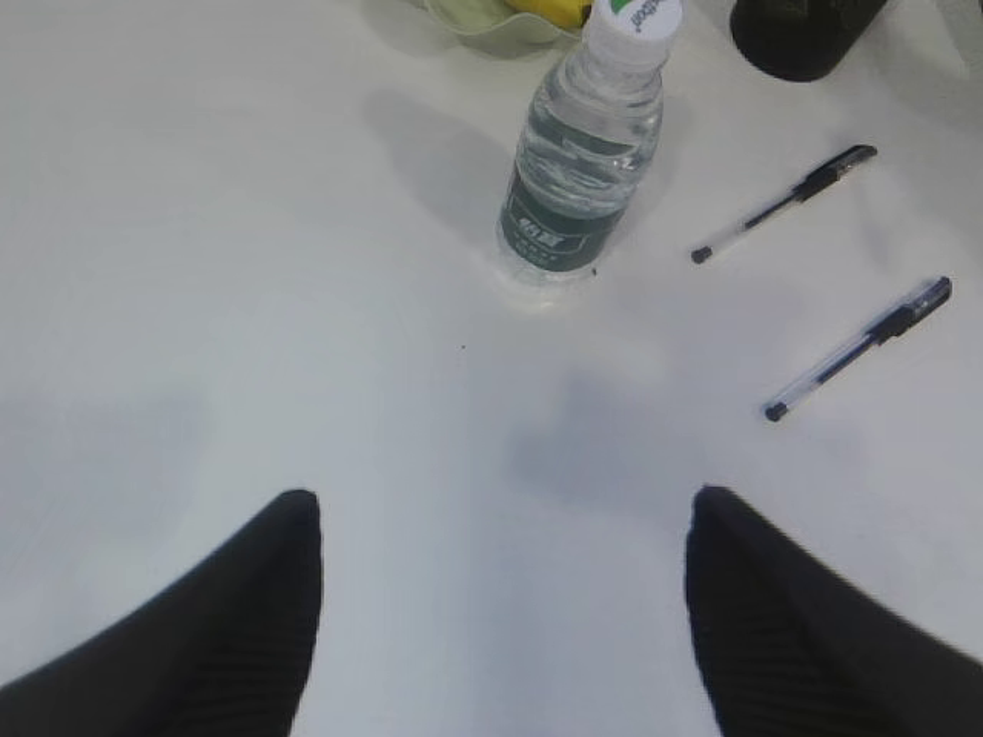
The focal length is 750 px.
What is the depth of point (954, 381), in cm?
43.6
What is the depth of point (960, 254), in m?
0.468
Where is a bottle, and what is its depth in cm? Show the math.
Position in the image: (589, 138)
Edge pixels: (527, 120), (652, 156)
Size in pixels = √((652 − 527)² + (156 − 120)²) = 130 px
Physical size ≈ 5.6 cm
Depth = focal length × physical size / size in pixels = 750 × 5.6 / 130 = 32.3 cm
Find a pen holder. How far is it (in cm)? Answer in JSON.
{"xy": [793, 39], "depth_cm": 47.1}
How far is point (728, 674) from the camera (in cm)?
10.3
